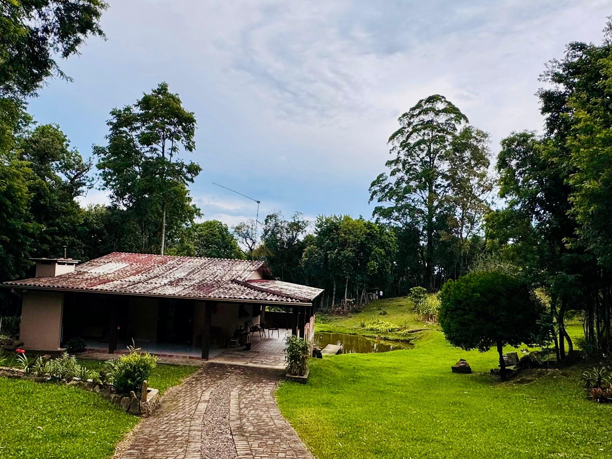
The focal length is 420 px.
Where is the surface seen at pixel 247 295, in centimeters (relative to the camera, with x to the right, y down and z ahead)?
(-185, 212, 1311)

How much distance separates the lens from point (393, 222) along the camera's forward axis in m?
43.3

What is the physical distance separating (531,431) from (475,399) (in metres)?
3.23

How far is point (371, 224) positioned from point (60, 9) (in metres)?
30.5

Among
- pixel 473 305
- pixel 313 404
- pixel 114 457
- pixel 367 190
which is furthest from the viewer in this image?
pixel 367 190

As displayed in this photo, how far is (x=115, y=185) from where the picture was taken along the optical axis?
27.0 meters

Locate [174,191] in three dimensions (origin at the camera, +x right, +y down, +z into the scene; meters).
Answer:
(-8.36, -2.33, 26.96)

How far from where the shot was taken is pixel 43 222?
23724 millimetres

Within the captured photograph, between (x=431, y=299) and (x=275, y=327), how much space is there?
15.1 m

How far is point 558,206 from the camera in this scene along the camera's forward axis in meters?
14.3

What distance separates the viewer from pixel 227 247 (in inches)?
1858

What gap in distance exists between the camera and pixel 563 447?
6762mm

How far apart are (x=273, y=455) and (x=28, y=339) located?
11770 mm

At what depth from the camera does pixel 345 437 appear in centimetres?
722

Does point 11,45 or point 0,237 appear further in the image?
point 0,237

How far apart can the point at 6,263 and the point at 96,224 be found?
7120 millimetres

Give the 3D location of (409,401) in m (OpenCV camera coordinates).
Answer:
(2.59, 4.37, 10.44)

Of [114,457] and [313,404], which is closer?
[114,457]

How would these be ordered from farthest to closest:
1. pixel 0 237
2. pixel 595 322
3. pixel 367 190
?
pixel 367 190 → pixel 0 237 → pixel 595 322

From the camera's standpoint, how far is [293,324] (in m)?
16.5

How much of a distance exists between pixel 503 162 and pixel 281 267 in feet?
104

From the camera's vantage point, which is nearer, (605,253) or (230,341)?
(605,253)

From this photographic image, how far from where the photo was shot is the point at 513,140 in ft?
50.9
